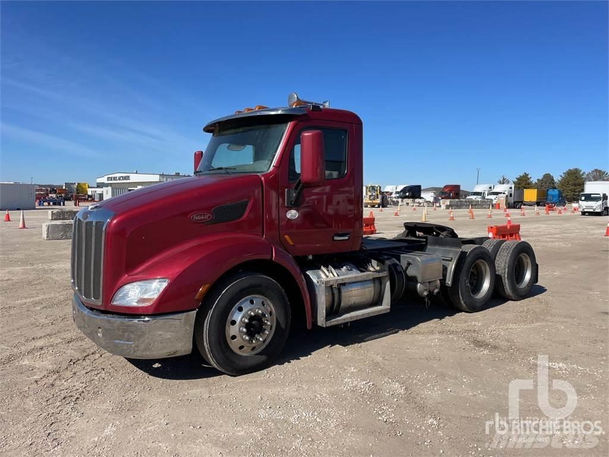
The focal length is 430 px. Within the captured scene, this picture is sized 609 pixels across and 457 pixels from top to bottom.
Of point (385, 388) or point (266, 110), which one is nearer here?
point (385, 388)

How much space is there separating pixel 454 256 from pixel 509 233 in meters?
3.43

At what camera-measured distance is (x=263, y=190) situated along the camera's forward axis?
4.36 meters

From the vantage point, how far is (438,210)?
4338cm

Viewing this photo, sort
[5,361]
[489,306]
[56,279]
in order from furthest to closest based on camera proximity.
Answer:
[56,279] → [489,306] → [5,361]

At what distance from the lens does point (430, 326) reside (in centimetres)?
570

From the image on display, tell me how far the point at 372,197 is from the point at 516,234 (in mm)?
38403

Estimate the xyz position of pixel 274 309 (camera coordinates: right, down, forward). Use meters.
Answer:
(-0.30, 0.80, 4.29)

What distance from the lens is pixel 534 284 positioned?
27.1 ft

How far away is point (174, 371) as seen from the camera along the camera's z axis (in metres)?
4.25

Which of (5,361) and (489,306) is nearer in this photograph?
(5,361)

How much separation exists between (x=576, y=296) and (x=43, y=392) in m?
7.80

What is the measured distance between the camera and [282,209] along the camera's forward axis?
4492 millimetres

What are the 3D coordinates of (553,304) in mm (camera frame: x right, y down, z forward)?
(3933, 1208, 6840)

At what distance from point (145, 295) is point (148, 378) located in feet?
3.19

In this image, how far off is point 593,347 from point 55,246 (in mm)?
13822

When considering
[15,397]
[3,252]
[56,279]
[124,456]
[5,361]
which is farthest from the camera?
[3,252]

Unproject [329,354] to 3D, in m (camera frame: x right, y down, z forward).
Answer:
(0.26, 1.36, 4.64)

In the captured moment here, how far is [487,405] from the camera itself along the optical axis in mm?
3574

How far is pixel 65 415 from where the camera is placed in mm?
3387

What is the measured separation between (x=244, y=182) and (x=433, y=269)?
3.01 m

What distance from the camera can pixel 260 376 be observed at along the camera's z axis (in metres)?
4.12

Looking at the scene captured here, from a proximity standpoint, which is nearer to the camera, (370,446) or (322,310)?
(370,446)
